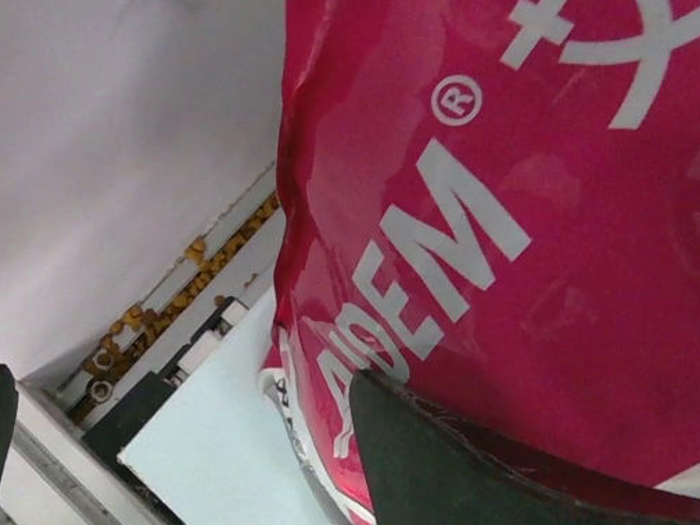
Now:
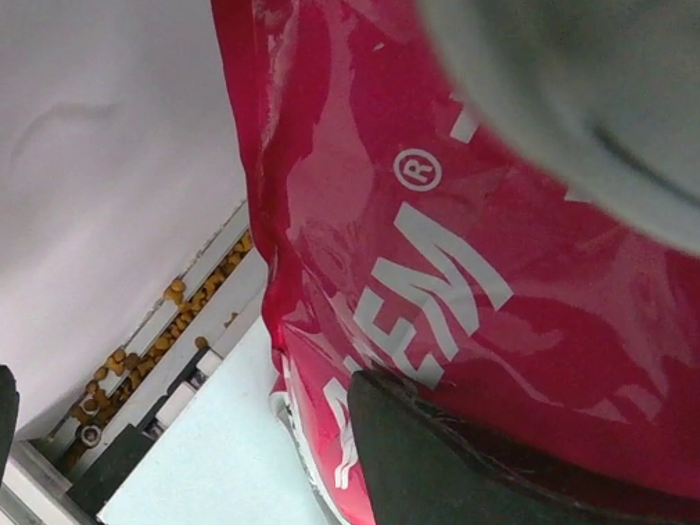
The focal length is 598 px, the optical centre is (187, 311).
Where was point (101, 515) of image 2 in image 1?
[122, 457]
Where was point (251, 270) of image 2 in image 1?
[274, 230]
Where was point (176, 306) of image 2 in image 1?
[196, 266]
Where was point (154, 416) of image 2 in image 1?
[176, 363]
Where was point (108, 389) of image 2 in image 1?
[122, 345]
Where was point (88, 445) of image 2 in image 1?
[97, 401]
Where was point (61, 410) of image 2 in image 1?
[72, 364]
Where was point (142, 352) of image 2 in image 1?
[159, 309]
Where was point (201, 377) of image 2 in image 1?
[227, 326]
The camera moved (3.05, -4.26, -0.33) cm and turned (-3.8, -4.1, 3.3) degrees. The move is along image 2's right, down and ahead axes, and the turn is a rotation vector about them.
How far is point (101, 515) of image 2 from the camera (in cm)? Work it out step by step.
In image 1: (122, 457)
Lens distortion: small
With the camera's turn undone = (122, 457) rotated by (3.8, 4.1, -3.3) degrees = (173, 417)
Shift in y = 417 − 515 = -98 px
Pixels from centre = 417 − 311 = 106 px
Depth = (focal length × move down − pixels from centre × move ahead) / shift = (598 × (-4.26) − 106 × (-0.33)) / (-98) = (-2547.48 − (-34.98)) / (-98) = -2512.5 / (-98) = 25.6 cm
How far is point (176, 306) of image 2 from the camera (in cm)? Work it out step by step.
In image 1: (196, 266)
Lens distortion: small
With the camera's turn undone = (196, 266) rotated by (3.8, 4.1, -3.3) degrees = (235, 224)
Shift in y = 224 − 306 = -82 px
Pixels from centre = 224 − 311 = -87 px
Depth = (focal length × move down − pixels from centre × move ahead) / shift = (598 × (-4.26) − (-87) × (-0.33)) / (-82) = (-2547.48 − 28.71) / (-82) = -2576.19 / (-82) = 31.4 cm
